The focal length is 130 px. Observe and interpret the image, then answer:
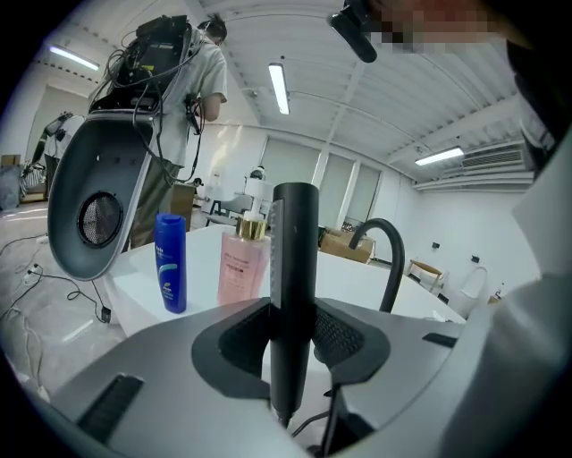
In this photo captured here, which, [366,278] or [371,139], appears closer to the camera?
[366,278]

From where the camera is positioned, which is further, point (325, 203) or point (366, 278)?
point (325, 203)

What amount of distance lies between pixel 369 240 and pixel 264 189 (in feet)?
8.42

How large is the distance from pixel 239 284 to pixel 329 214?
151.89 inches

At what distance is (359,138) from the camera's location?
275.4 centimetres

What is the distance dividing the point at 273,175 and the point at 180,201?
2906mm

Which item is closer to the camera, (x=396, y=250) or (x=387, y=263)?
(x=396, y=250)

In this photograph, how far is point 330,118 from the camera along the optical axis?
7.907 ft

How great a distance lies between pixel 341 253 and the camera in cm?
227.1

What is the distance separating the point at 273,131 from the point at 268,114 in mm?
541

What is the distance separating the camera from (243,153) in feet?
11.24

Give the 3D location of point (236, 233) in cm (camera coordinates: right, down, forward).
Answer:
(-6.8, 0.4, 16.6)

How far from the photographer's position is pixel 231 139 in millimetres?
3373

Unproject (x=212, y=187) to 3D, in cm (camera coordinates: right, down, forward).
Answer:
(-216.2, -122.6, 340.5)

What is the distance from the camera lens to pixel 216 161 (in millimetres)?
3478

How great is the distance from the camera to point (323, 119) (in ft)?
8.25

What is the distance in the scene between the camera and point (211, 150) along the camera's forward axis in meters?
3.43

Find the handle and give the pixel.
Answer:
(294, 269)
